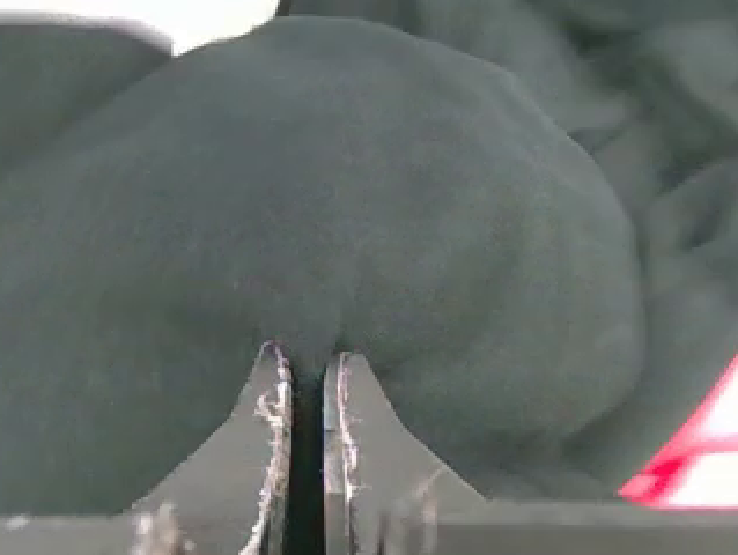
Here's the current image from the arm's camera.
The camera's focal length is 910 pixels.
Prompt: Estimate the distance that separates the black t-shirt near (292,213) and the spot at pixel (234,211).
Response: 11 millimeters

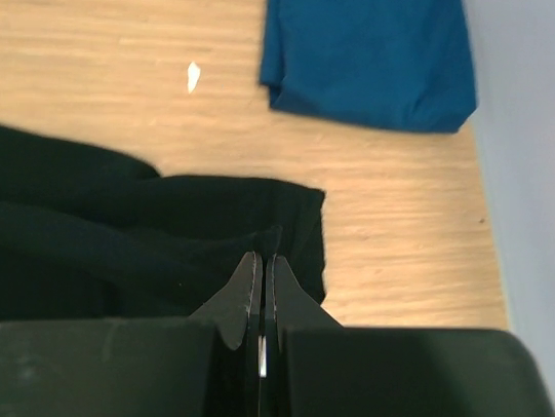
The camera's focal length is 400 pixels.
Prompt: Estimate the distance that separates the spot at pixel (244,197) and the blue shirt near (368,46).
Response: 201 millimeters

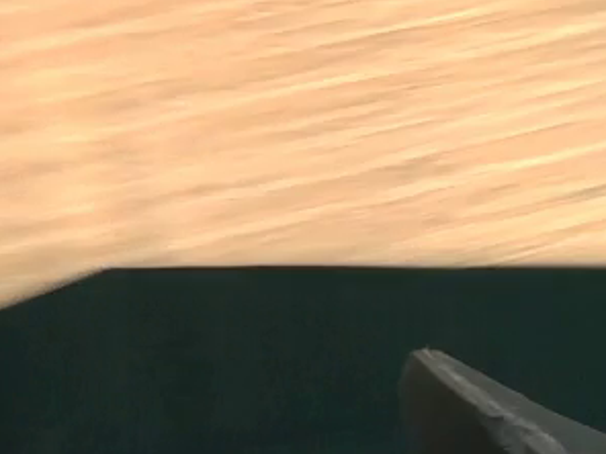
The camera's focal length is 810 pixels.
Prompt: Estimate the distance that separates the spot at pixel (475,399) and the spot at pixel (263,154).
Response: 271 millimeters

